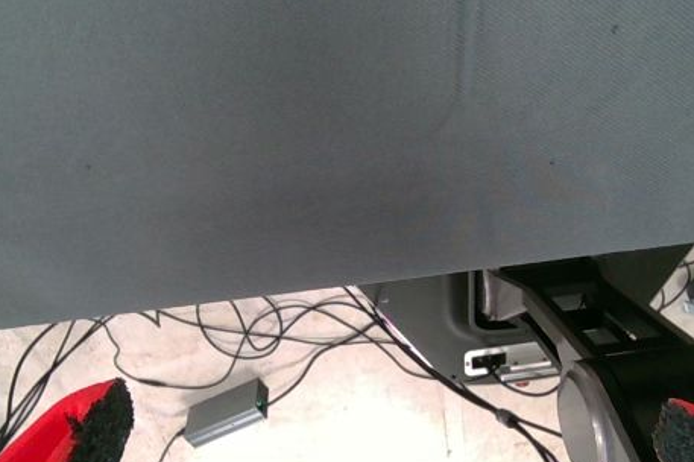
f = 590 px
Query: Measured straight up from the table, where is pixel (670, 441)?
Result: 12.6 cm.
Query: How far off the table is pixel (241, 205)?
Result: 0.0 cm.
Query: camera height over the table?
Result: 18.7 cm.
